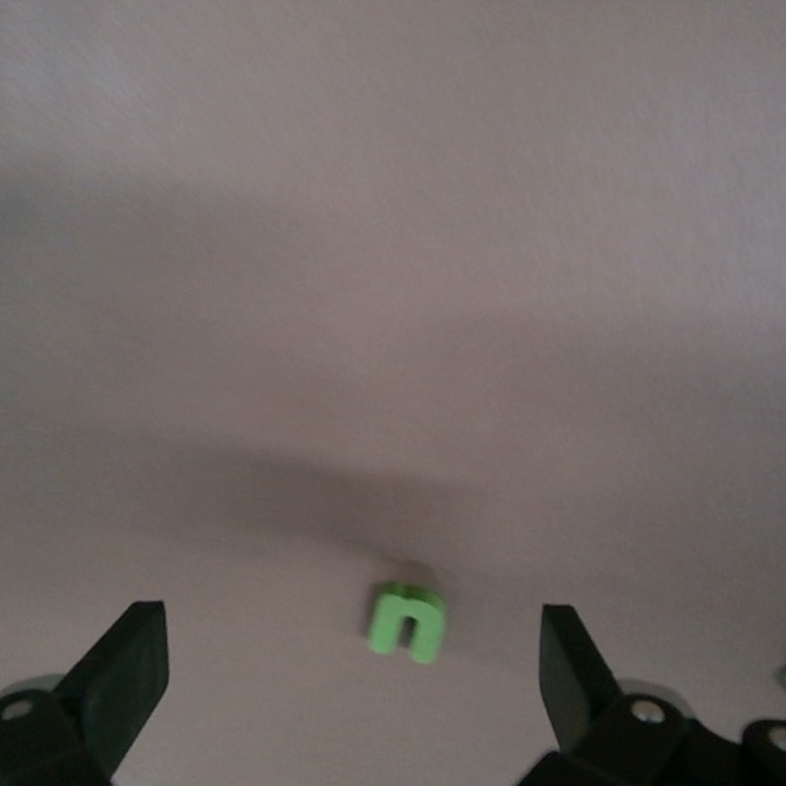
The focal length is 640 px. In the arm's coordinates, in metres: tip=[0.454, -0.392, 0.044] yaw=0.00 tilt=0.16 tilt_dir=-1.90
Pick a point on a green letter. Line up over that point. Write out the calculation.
Green letter: pixel (400, 601)
Where the gripper would land: (370, 547)
Offset right in the picture ≈ 0.010 m
Offset up in the picture ≈ -0.017 m
Picture right, in the arm's axes = (cos(yaw), sin(yaw)) = (cos(0.00), sin(0.00)) = (1.000, 0.000)
Picture up, in the arm's axes = (-sin(yaw), cos(yaw)) = (0.000, 1.000)
Move = offset right * picture right + offset up * picture up = 0.010 * (1.000, 0.000) + (-0.017) * (0.000, 1.000) = (0.010, -0.017) m
Goal = tip + move = (0.454, -0.392) + (0.010, -0.017) = (0.464, -0.409) m
Length of the move = sqrt(0.010^2 + (-0.017)^2) = 0.01972 m
Lined up before the move (within 0.02 m)? 0.01972 < 0.02, so yes
